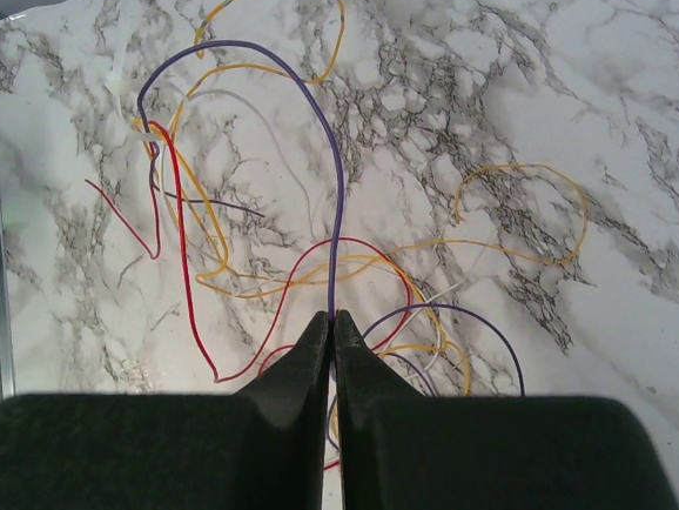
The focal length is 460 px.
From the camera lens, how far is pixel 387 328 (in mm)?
332

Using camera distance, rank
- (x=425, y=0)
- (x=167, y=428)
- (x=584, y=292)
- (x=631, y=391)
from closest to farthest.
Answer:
1. (x=167, y=428)
2. (x=631, y=391)
3. (x=584, y=292)
4. (x=425, y=0)

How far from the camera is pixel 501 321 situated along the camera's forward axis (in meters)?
0.327

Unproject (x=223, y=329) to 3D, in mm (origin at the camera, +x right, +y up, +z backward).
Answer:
(-86, -56, -343)

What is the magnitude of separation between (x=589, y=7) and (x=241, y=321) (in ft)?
1.431

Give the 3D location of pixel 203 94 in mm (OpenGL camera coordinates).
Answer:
(-129, 152, -441)

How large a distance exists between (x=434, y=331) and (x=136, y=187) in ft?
0.919

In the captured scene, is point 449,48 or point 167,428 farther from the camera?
point 449,48

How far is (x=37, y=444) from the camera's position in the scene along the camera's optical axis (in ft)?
0.101

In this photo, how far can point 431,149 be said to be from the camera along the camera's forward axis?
0.392m

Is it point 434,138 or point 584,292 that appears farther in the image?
point 434,138

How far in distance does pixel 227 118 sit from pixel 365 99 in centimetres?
12.8

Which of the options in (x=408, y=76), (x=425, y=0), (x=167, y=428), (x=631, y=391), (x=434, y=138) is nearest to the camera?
(x=167, y=428)

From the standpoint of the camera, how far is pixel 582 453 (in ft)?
0.100

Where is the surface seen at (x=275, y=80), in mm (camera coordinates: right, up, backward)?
(-61, 165, -440)

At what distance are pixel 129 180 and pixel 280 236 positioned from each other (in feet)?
0.497

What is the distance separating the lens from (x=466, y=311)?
1.086 ft

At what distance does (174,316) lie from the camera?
0.350 meters

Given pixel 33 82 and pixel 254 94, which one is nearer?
pixel 254 94

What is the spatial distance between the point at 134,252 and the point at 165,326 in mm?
73

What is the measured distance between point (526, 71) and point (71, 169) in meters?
0.423

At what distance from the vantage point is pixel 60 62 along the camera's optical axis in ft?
1.570

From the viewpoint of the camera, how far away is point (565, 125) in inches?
15.38
